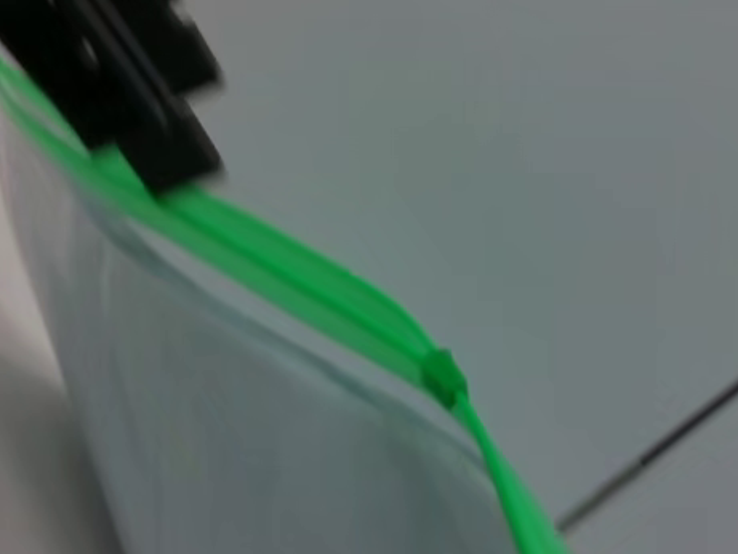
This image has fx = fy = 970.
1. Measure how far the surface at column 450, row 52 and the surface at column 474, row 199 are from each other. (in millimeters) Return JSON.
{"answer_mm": 69}
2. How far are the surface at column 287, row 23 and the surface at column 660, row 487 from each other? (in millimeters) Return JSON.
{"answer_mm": 270}
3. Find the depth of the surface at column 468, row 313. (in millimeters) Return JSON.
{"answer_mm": 440}
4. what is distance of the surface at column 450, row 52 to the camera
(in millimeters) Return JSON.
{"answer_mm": 444}
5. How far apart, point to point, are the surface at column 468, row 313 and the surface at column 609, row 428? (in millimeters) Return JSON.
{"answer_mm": 78}
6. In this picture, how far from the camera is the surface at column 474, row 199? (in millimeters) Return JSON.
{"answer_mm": 440}
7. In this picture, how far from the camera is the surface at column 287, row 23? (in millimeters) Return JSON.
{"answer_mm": 466}
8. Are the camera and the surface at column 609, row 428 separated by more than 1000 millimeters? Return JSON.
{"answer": false}
